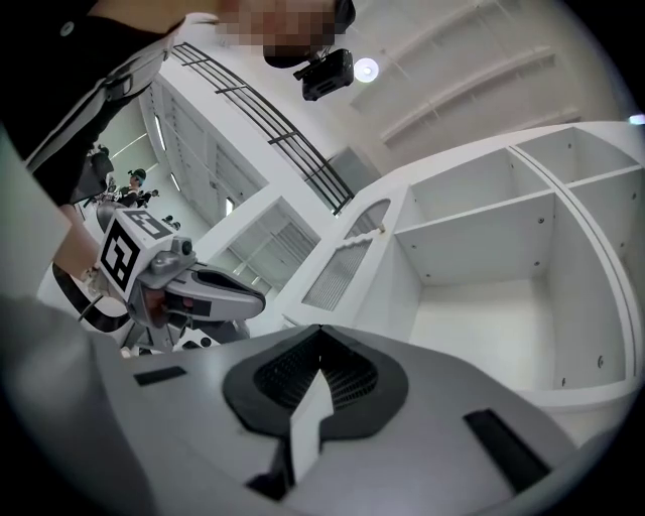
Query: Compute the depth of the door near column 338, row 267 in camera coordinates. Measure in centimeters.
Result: Maybe 46.6 centimeters.
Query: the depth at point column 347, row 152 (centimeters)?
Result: Maybe 322.3 centimeters.
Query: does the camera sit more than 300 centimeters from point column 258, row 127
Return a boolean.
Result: false
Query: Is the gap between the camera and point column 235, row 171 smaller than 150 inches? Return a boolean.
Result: true
